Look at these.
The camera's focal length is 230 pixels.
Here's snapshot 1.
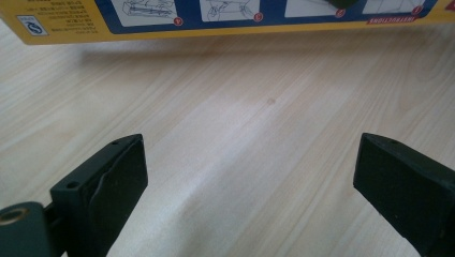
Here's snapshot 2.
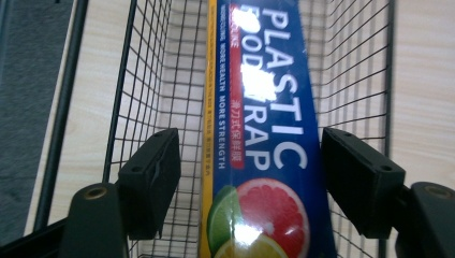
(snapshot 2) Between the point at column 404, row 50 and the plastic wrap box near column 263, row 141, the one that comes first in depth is the plastic wrap box near column 263, row 141.
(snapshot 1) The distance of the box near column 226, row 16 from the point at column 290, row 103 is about 7.9 cm.
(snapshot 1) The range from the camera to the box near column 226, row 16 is 16.2 cm.
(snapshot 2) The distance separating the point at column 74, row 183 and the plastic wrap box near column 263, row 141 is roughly 17.5 cm.
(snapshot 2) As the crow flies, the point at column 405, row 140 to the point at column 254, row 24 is 18.8 cm.
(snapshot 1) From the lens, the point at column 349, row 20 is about 16.8 cm away.
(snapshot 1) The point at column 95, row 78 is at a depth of 18.7 cm.
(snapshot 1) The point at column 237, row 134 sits 16.7 cm from the camera.
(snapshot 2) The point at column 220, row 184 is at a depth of 8.6 cm.
